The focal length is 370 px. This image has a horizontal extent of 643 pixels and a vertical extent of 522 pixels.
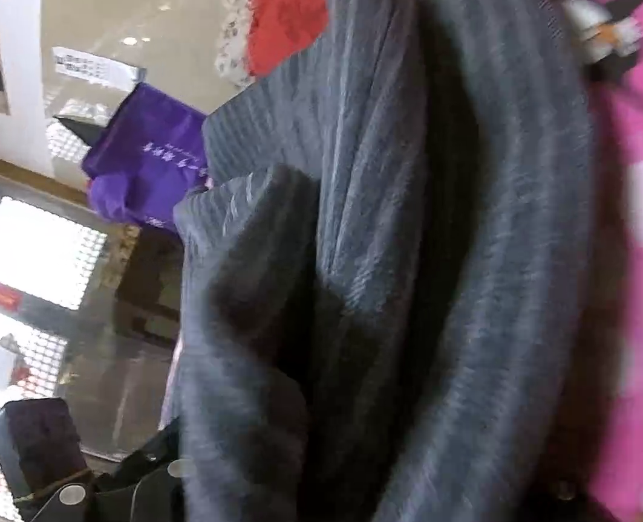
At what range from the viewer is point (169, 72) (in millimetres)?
1365

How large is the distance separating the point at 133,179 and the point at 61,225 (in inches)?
85.70

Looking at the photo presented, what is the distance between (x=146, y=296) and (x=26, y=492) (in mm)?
1718

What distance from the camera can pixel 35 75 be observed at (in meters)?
1.356

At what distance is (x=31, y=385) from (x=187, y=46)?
7.199 feet

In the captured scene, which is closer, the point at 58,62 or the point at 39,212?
the point at 58,62

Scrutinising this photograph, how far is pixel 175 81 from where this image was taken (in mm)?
1406

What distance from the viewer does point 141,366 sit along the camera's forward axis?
227.3 cm

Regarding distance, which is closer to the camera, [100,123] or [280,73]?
[280,73]

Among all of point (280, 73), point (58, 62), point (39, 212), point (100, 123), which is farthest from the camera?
point (39, 212)

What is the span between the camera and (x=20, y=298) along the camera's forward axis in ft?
6.384

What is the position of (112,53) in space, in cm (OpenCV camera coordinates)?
(-88.0, -93.0, 127.1)

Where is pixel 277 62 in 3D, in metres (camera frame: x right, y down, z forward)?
(-0.091, -0.434, 0.735)

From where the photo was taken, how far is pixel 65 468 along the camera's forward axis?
18.9 centimetres

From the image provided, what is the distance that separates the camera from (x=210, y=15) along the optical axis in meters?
1.084

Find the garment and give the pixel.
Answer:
(427,267)

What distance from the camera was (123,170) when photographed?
65.7 cm

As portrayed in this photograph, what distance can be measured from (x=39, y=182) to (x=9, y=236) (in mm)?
464
